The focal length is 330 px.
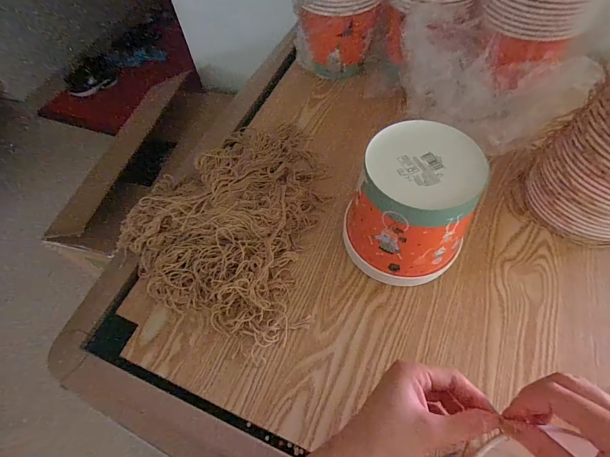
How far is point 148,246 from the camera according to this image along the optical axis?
0.46m

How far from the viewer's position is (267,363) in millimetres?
408

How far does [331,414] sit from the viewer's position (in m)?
0.38

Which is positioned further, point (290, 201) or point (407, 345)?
point (290, 201)

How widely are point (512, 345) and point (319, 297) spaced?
24.1cm

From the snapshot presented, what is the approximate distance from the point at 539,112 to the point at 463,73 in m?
0.13

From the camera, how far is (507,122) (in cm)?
53.8

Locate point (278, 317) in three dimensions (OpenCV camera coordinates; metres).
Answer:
(-0.035, 0.114, 0.429)

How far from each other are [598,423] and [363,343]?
0.775 ft

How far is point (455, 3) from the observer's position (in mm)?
524

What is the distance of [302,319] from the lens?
43.0 cm

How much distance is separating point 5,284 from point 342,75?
63.1cm

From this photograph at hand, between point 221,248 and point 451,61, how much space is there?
0.47 metres

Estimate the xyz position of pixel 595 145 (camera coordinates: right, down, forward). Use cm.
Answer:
(33.8, -9.6, 38.9)

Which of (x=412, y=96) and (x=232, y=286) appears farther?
(x=412, y=96)

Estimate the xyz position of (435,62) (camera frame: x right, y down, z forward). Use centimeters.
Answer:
(21.4, -27.2, 54.5)

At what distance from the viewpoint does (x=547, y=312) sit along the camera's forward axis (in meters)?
0.42

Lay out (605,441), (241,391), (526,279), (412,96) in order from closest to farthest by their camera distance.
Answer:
(605,441) < (241,391) < (526,279) < (412,96)

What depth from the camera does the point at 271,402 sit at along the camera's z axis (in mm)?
386

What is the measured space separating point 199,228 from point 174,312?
11.7 cm

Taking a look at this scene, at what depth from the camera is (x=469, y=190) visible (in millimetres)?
346

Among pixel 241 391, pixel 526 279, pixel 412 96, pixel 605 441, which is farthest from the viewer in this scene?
pixel 412 96

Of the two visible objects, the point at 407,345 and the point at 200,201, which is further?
the point at 200,201
